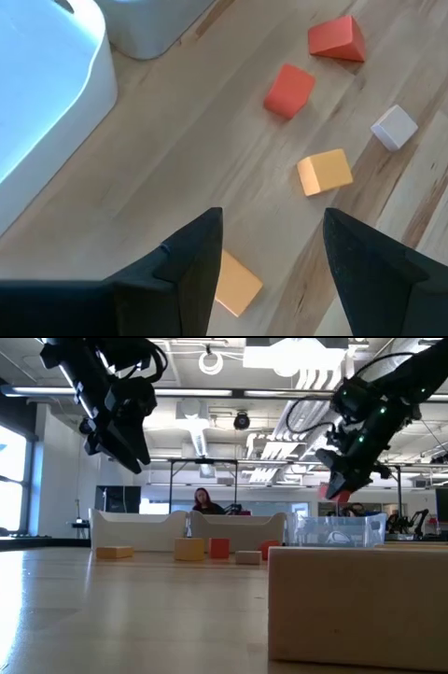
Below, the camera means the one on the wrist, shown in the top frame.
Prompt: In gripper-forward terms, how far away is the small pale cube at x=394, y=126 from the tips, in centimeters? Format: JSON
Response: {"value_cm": 17.6}

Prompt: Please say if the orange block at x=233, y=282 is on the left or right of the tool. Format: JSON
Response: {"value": "left"}

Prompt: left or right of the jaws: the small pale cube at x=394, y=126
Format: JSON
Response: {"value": "right"}

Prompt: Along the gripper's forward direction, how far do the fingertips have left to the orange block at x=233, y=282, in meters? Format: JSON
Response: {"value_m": 0.082}

